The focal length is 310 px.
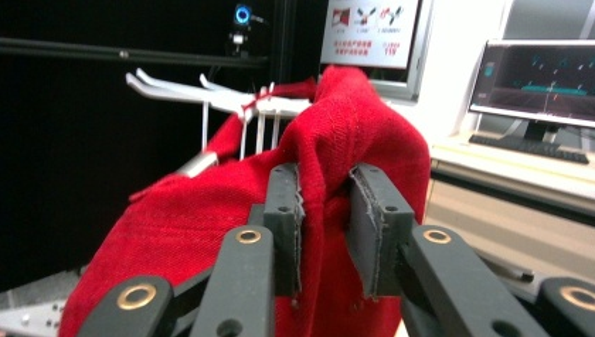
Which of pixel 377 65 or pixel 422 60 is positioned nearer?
pixel 422 60

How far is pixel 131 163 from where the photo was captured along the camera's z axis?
1214 millimetres

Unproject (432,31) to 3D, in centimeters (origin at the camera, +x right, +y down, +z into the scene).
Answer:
(53.4, -54.0, 120.8)

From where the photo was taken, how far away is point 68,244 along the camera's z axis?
1.17 m

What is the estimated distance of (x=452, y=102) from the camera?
145.9 centimetres

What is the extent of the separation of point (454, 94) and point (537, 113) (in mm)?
360

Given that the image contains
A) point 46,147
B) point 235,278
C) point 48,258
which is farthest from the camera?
point 48,258

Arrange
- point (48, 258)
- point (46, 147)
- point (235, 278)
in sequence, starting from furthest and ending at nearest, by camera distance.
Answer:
point (48, 258)
point (46, 147)
point (235, 278)

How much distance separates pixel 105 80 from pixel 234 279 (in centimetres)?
124.8

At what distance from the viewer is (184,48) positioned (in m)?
1.20

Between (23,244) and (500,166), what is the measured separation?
1.75m

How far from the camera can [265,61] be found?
1.42m

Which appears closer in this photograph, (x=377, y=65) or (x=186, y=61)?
(x=186, y=61)

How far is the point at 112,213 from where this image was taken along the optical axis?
4.020 feet

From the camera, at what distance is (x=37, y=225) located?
3.571 feet

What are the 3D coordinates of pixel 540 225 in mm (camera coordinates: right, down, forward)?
(917, 217, 1155)

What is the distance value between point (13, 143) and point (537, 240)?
6.105 feet

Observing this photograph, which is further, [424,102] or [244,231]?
[424,102]

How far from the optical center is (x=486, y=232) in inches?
50.74

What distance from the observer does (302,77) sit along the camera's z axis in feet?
4.95

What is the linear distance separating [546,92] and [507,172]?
0.52 meters

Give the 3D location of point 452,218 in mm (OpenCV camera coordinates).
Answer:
(696, 226, 1378)

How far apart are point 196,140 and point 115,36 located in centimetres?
49.5
